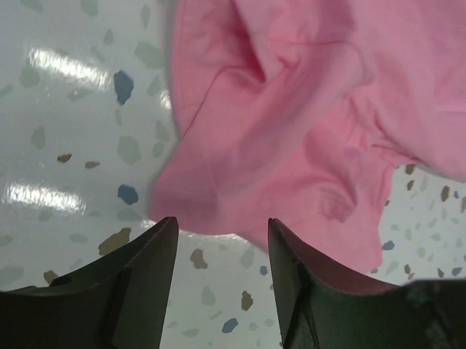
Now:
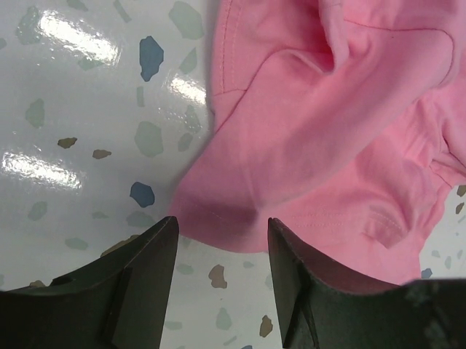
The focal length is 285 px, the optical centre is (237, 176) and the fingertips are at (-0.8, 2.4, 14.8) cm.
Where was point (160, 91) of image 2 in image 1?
[134, 111]
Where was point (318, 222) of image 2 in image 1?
[277, 205]
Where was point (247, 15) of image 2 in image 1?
[195, 46]
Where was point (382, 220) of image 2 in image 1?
[333, 199]
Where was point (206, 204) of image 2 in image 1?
[179, 198]
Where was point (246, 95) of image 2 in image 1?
[202, 108]
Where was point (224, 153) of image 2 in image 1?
[190, 155]
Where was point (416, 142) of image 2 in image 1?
[355, 132]
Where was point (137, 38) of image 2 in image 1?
[111, 73]
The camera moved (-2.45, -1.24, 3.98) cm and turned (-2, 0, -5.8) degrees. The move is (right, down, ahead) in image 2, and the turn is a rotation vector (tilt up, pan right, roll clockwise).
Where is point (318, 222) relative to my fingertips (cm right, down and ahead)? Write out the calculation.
Match in image 1: (277, 205)
Lens distortion: small
Corrected for the turn = (277, 205) rotated by (2, 0, 5.8) degrees = (274, 199)
Disparity in x = 274 - 318 = -44 px
Pixels from centre = 274 - 237 = 37 px
Depth = (focal length * move right - pixels from centre * move ahead) / disparity = (285 * (-2.45) - 37 * 3.98) / (-44) = (-698.25 - 147.26) / (-44) = -845.51 / (-44) = 19.2 cm
Right of the camera = (x - centre x) * depth / focal length = (318 - 237) * 19.2 / 285 = 5.5 cm
Down from the camera = (y - centre y) * depth / focal length = (222 - 176) * 19.2 / 285 = 3.1 cm
Offset = (right, down, depth) - fingertips = (5.5, 3.1, 19.2) - (-0.8, 2.4, 14.8) = (6.3, 0.7, 4.4) cm
Between the fingers? no
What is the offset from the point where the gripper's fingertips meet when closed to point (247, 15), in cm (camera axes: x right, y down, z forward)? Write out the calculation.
Match in image 1: (195, 46)
Lens distortion: small
Corrected for the turn = (195, 46) rotated by (2, 0, 5.8) degrees = (208, 30)
Disparity in x = 208 - 247 = -39 px
Pixels from centre = 208 - 237 = -29 px
Depth = (focal length * move right - pixels from centre * move ahead) / disparity = (285 * (-2.45) - (-29) * 3.98) / (-39) = (-698.25 - (-115.42)) / (-39) = -582.83 / (-39) = 14.9 cm
Right of the camera = (x - centre x) * depth / focal length = (247 - 237) * 14.9 / 285 = 0.5 cm
Down from the camera = (y - centre y) * depth / focal length = (15 - 176) * 14.9 / 285 = -8.4 cm
Offset = (right, down, depth) - fingertips = (0.5, -8.4, 14.9) - (-0.8, 2.4, 14.8) = (1.3, -10.8, 0.1) cm
Between the fingers? no
